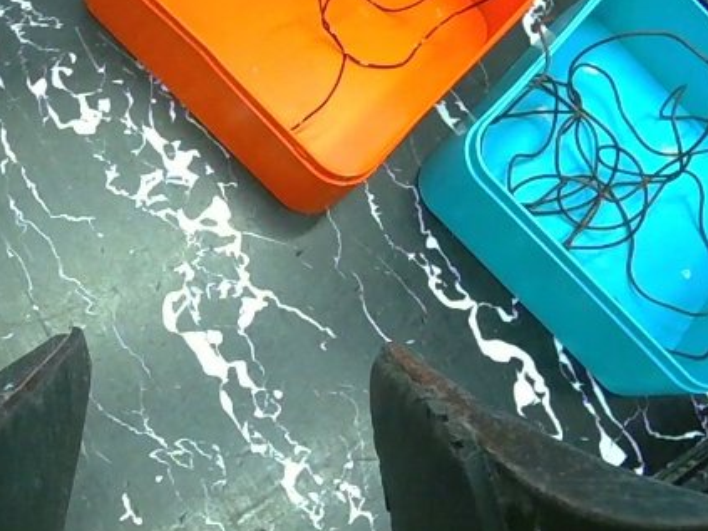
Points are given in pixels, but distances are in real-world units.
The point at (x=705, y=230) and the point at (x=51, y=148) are 39.5 centimeters apart.
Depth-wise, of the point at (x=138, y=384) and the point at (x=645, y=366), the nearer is the point at (x=138, y=384).
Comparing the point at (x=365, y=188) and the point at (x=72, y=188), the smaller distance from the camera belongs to the point at (x=72, y=188).
